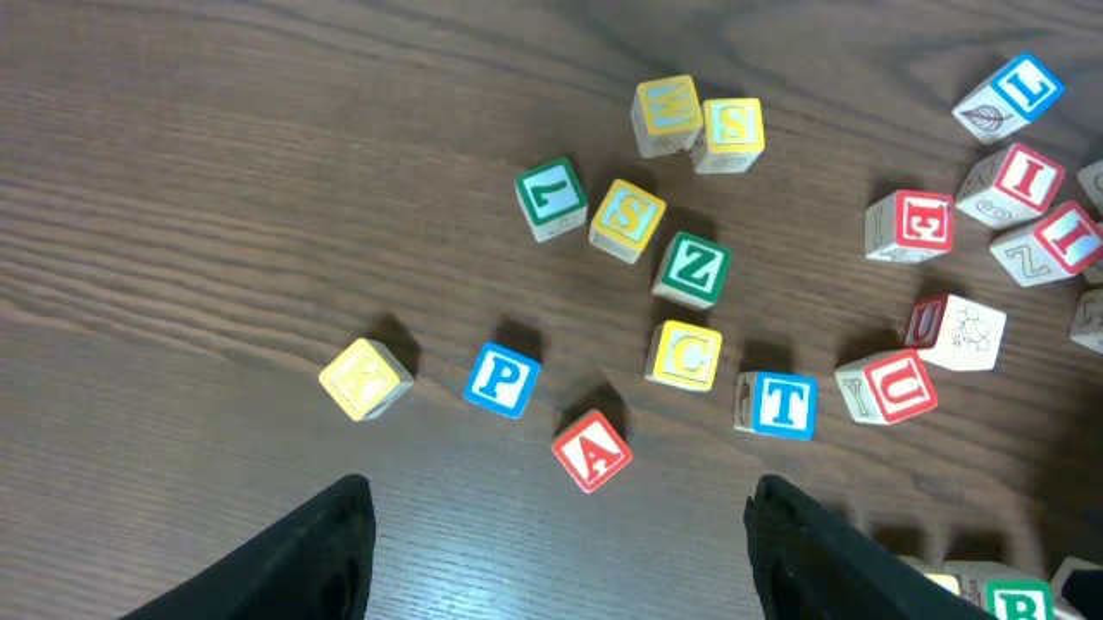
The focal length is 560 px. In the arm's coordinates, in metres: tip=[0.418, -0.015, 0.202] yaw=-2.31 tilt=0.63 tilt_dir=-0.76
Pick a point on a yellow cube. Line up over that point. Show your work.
Yellow cube: at (683, 359)
Going straight down, the gripper lands at: (546, 440)
Error right in the picture ≈ 0.067 m
Error up in the picture ≈ 0.042 m
Picture right, in the arm's axes = (cos(yaw), sin(yaw)) = (cos(-2.31), sin(-2.31)) = (-0.674, -0.739)
Picture up, in the arm's axes = (-sin(yaw), cos(yaw)) = (0.739, -0.674)
Move = error right × picture right + error up × picture up = 0.067 × (-0.674, -0.739) + 0.042 × (0.739, -0.674) = (-0.014, -0.078) m
New position = tip + move = (0.418, -0.015) + (-0.014, -0.078) = (0.404, -0.093) m
Distance to move = √((-0.014)² + (-0.078)²) = 0.079 m
Lined up before moving (within 0.02 m)? 0.079 ≥ 0.02, so no
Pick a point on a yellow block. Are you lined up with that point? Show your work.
Yellow block: at (667, 95)
Going straight down, the gripper lands at: (546, 440)
Error right in the picture ≈ 0.061 m
Error up in the picture ≈ 0.182 m
Picture right, in the arm's axes = (cos(yaw), sin(yaw)) = (cos(-2.31), sin(-2.31)) = (-0.674, -0.739)
Picture up, in the arm's axes = (-sin(yaw), cos(yaw)) = (0.739, -0.674)
Move = error right × picture right + error up × picture up = 0.061 × (-0.674, -0.739) + 0.182 × (0.739, -0.674) = (0.093, -0.168) m
New position = tip + move = (0.418, -0.015) + (0.093, -0.168) = (0.511, -0.183) m
Distance to move = √(0.093² + (-0.168)²) = 0.192 m
Lined up (within 0.02 m)? 0.192 ≥ 0.02, so no
